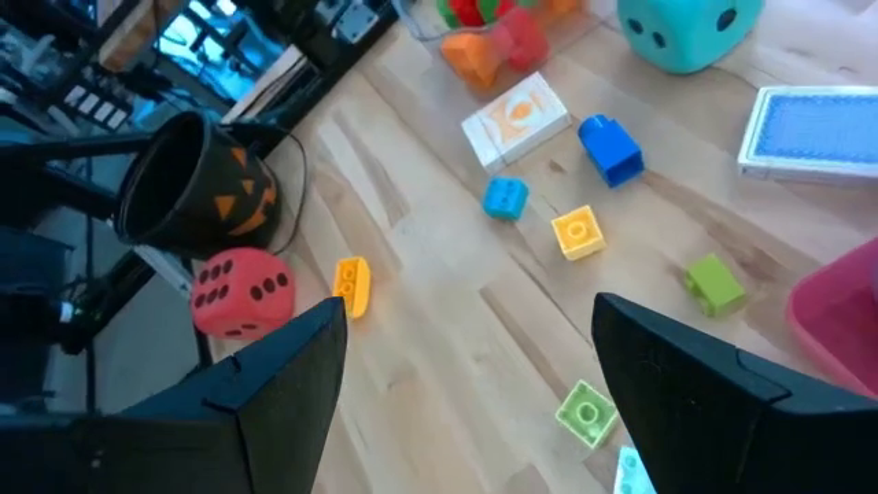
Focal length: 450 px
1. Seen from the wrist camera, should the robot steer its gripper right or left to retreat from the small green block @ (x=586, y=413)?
left
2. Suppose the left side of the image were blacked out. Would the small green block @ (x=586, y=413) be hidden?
no
